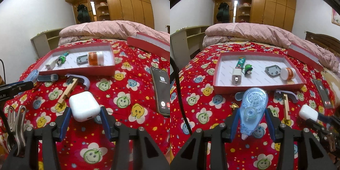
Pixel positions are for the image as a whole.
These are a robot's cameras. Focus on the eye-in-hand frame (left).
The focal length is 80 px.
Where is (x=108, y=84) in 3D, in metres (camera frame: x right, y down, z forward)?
(0.054, -0.001, 0.184)

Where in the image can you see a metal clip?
[16,124]

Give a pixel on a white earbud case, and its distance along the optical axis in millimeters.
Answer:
[84,107], 109 millimeters

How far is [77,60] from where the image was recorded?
0.267 meters

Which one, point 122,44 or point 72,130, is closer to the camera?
point 72,130

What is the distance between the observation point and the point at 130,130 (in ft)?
0.216

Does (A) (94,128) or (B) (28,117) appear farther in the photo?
(B) (28,117)

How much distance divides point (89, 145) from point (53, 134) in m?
0.072

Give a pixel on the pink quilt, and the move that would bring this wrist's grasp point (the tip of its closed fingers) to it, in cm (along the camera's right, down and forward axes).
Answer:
(105, 28), offset (19.5, -59.1, 49.9)

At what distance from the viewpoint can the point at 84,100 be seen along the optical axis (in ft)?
0.399

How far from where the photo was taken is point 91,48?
1.037 feet

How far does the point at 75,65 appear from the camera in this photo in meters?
0.258

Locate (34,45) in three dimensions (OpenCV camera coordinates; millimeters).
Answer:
(-1024, -816, 1242)

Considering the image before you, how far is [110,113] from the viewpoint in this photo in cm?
13.6

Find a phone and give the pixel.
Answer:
(164, 90)

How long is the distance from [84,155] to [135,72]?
22.2 centimetres

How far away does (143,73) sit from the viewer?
18.2cm

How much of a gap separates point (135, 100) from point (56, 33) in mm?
1932

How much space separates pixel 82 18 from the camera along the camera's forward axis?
2.241m

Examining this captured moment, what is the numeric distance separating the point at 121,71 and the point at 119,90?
6.9 cm

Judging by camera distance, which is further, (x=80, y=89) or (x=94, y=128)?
(x=80, y=89)
